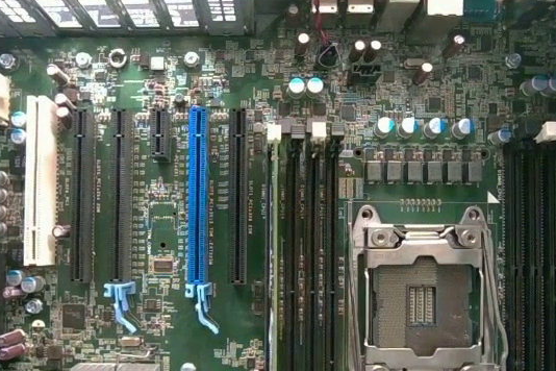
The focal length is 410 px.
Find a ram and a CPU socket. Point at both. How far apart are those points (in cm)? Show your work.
Ram: at (272, 270), depth ≈ 19.8 cm
CPU socket: at (421, 299), depth ≈ 21.4 cm
Gap in the image plane ≈ 8.0 cm
Depth gap = 21.4 − 19.8 = 1.6 cm
Distance = √(gap in the image plane² + depth gap²) = √(8.0² + 1.6²) = 8.2 cm
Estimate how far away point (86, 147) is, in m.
0.211
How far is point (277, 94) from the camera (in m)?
0.219
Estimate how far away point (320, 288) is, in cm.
21.4
